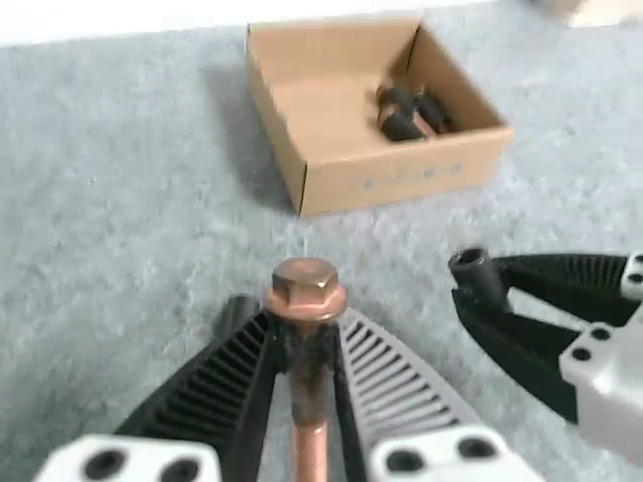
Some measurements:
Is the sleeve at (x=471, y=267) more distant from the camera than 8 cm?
yes

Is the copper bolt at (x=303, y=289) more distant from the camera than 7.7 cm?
yes

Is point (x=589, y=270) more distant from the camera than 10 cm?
yes

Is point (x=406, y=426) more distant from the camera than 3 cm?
yes

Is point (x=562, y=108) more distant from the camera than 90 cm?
no

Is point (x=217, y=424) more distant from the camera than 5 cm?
yes

